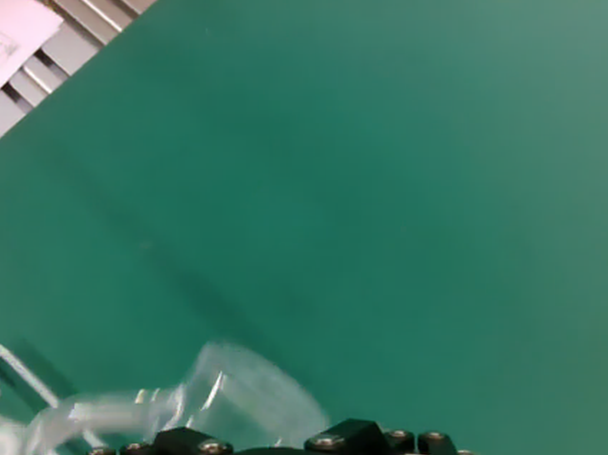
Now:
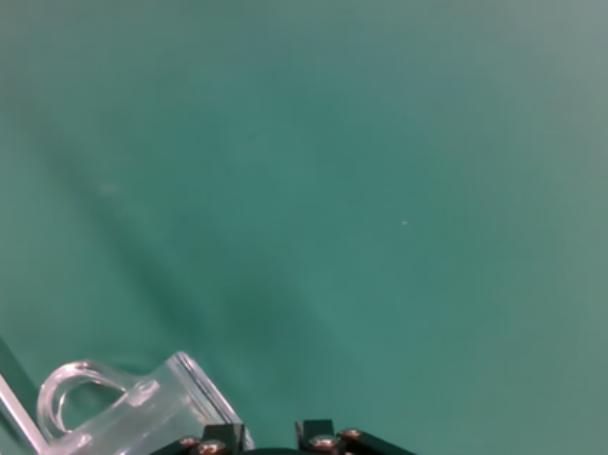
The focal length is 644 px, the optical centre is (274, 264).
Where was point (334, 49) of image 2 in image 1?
[310, 101]
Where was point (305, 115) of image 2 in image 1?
[295, 152]
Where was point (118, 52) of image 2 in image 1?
[139, 131]
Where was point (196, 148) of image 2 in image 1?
[210, 191]
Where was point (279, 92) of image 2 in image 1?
[271, 139]
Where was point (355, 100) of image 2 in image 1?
[334, 135]
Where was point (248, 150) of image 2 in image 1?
[252, 186]
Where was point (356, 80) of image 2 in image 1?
[332, 121]
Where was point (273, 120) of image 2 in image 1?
[270, 160]
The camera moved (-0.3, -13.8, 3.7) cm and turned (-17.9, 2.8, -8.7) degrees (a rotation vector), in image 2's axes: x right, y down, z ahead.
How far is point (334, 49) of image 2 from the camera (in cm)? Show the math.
Same point in image 1: (310, 101)
Lens distortion: small
Without the rotation = (310, 101) rotated by (17.9, -2.8, 8.7) degrees = (326, -132)
Disparity in y = -132 - 49 = -181 px
Pixels from centre = -132 - 264 = -396 px
Depth = (focal length * move down - pixels from centre * move ahead) / disparity = (644 * (-13.8) - (-396) * 3.7) / (-181) = (-8887.2 - (-1465.2)) / (-181) = -7422 / (-181) = 41.0 cm
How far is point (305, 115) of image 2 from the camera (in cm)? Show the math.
Same point in image 1: (295, 152)
Lens distortion: small
Without the rotation = (295, 152) rotated by (17.9, -2.8, 8.7) degrees = (299, -71)
Disparity in y = -71 - 115 = -186 px
Pixels from centre = -71 - 264 = -335 px
Depth = (focal length * move down - pixels from centre * move ahead) / disparity = (644 * (-13.8) - (-335) * 3.7) / (-186) = (-8887.2 - (-1239.5)) / (-186) = -7647.7 / (-186) = 41.1 cm
